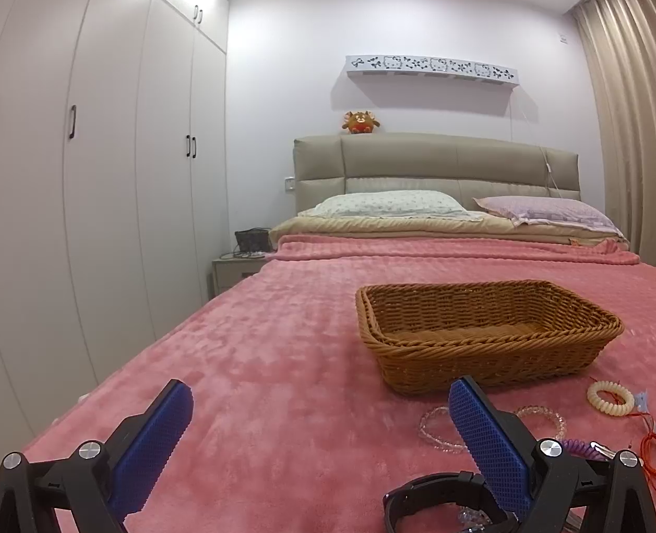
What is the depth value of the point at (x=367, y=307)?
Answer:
0.33 m
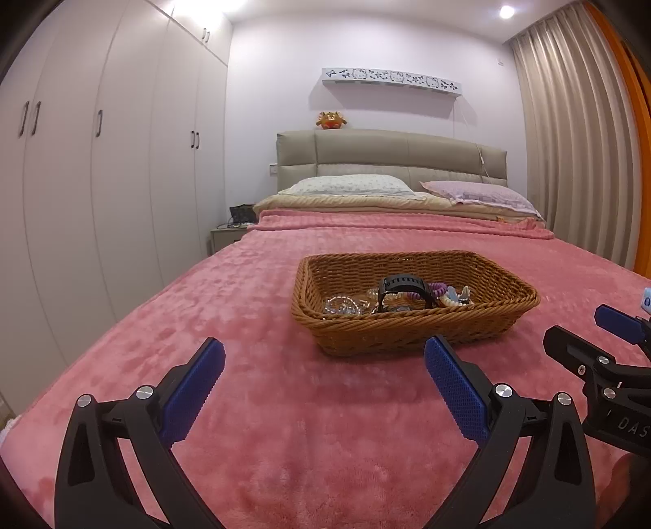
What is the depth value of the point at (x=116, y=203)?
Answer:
0.80 m
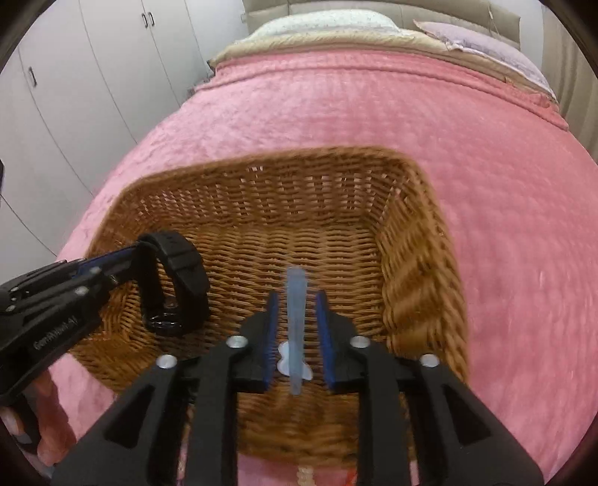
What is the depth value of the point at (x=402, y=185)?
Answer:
0.14 m
